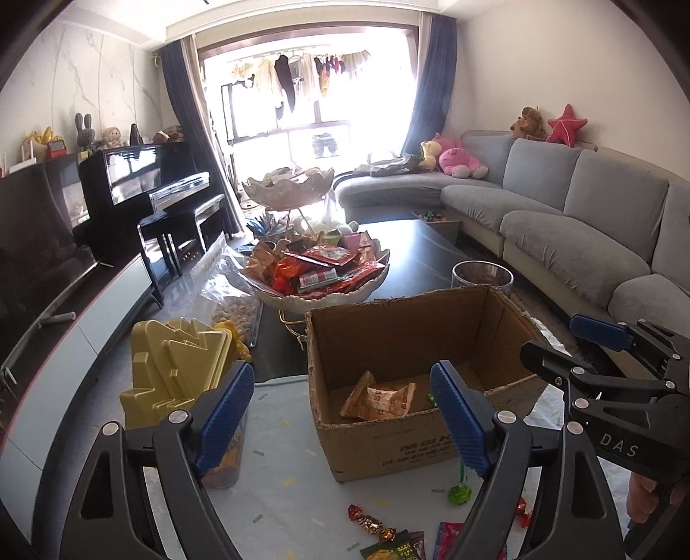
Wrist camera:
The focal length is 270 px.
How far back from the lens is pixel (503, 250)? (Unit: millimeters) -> ~1189 mm
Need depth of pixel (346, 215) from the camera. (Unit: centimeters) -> ~188.0 cm
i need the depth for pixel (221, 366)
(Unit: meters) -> ~0.296 m
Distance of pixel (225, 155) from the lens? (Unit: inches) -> ~130.3 in
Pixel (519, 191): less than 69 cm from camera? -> No
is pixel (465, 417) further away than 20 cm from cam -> No
